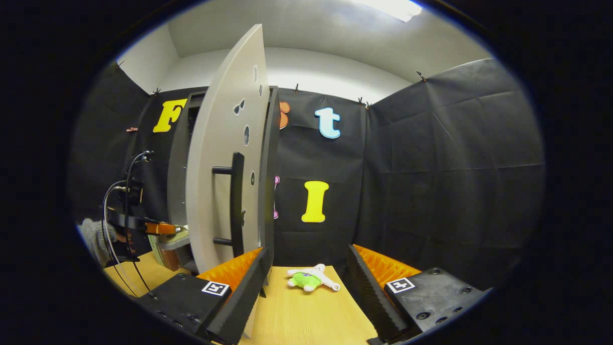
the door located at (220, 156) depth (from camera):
17.6 centimeters
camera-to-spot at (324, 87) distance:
118.0 centimeters
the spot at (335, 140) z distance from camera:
111.9 centimeters
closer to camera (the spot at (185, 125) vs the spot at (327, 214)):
The spot at (185, 125)
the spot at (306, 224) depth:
101.5 centimeters
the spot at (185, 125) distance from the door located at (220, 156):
54.0 centimeters
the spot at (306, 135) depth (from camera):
106.4 centimeters
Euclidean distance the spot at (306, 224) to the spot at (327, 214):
16.2 centimeters
